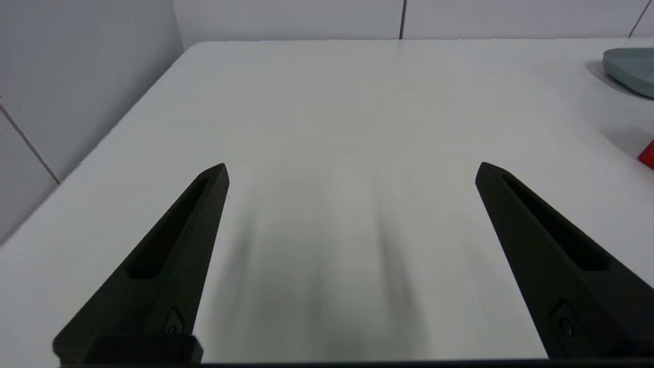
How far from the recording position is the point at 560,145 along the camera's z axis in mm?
337

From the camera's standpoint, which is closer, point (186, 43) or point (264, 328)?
point (264, 328)

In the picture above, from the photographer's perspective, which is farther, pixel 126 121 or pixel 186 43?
pixel 186 43

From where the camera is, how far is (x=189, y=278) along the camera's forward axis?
0.278 ft

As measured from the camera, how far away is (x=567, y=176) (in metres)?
0.30

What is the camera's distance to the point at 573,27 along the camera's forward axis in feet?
1.86

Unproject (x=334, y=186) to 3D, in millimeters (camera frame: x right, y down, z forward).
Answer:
(3, -2, 295)

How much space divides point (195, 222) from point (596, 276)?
0.10m

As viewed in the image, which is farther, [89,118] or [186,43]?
[186,43]

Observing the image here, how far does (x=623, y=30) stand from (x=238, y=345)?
30.22 inches

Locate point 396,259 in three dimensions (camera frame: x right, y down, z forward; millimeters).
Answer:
(46, 51, 236)

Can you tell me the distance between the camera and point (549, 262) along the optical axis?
0.274 feet

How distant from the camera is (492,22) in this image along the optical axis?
0.56 metres

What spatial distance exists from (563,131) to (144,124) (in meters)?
0.47

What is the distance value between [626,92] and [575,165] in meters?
0.21

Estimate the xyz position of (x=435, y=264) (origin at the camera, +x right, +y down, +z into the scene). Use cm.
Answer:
(7.3, 5.4, 23.3)

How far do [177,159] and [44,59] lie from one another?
0.478 ft

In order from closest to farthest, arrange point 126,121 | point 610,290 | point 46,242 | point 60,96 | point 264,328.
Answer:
point 610,290 < point 264,328 < point 46,242 < point 60,96 < point 126,121

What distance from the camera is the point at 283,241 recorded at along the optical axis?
9.85 inches

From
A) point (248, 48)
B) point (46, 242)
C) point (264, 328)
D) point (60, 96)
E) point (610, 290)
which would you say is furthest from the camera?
point (248, 48)

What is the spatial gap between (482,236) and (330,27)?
464 millimetres

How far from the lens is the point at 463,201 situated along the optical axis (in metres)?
0.28

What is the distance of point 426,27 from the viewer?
0.57 metres
